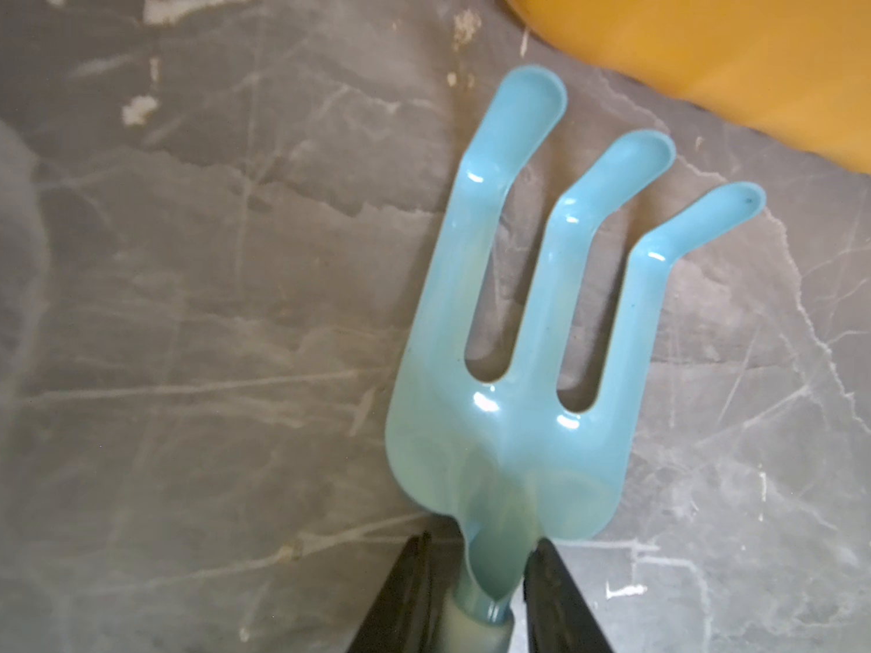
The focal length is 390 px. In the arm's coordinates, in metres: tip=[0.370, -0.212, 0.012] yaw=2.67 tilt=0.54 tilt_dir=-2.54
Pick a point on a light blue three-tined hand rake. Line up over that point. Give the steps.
Light blue three-tined hand rake: pixel (498, 459)
Spot straight below the gripper: (472, 558)
Gap right in the image ~ 0.007 m
Gap up in the image ~ 0.022 m
Image right, in the arm's axes = (cos(yaw), sin(yaw)) = (cos(2.67), sin(2.67)) = (-0.891, 0.454)
Image up, in the arm's axes = (-sin(yaw), cos(yaw)) = (-0.454, -0.891)
Move = gap right * image right + gap up * image up = 0.007 * (-0.891, 0.454) + 0.022 * (-0.454, -0.891) = (-0.016, -0.016) m
New position = tip + move = (0.370, -0.212) + (-0.016, -0.016) = (0.354, -0.228) m
Distance to move = sqrt((-0.016)**2 + (-0.016)**2) = 0.023 m
Lined up already (within 0.02 m)? 0.023 >= 0.02, so no
